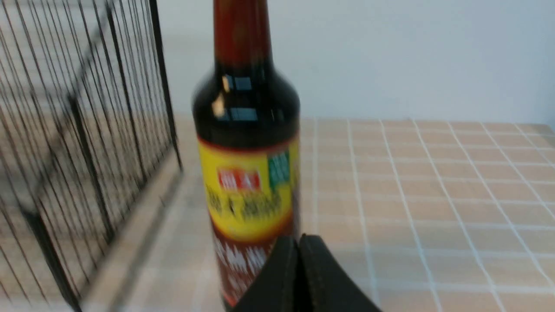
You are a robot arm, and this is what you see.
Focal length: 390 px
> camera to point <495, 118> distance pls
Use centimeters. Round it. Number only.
59
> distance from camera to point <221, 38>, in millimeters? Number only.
196
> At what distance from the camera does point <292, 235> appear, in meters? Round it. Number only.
0.26
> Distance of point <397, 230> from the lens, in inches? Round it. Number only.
15
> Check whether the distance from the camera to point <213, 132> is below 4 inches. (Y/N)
N.
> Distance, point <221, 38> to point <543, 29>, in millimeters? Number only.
504
